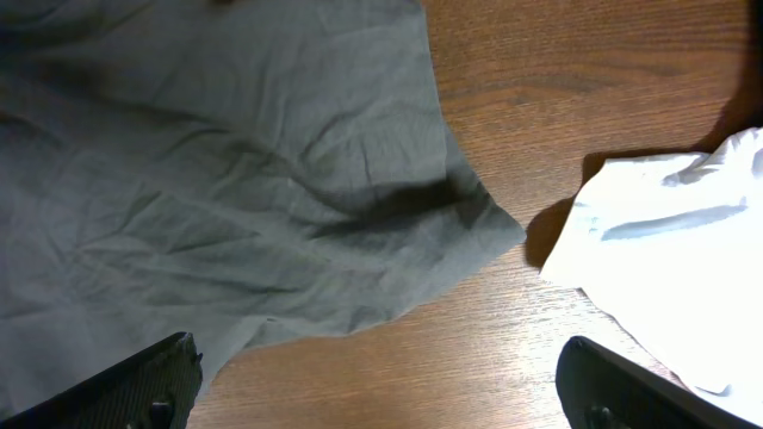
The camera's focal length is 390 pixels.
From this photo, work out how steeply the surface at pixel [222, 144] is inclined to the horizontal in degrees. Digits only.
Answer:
1
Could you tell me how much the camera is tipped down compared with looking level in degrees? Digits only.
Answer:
80
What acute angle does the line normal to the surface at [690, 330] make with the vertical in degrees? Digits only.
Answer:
3
